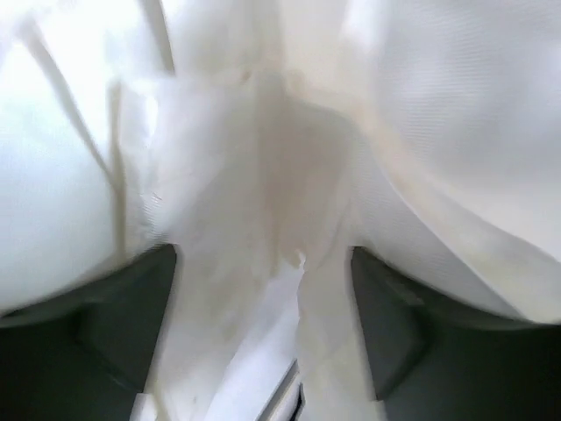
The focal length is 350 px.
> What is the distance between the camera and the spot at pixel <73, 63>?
Roughly 10.1 cm from the viewpoint.
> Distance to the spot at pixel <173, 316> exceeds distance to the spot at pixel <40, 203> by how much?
The gap is 6.6 cm.
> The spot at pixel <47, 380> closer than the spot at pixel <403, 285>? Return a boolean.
True
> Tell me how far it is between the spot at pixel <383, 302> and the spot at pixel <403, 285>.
Roughly 0.9 cm.
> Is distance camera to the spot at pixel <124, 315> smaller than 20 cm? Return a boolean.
True
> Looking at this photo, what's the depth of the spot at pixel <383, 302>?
10.1 cm or so.
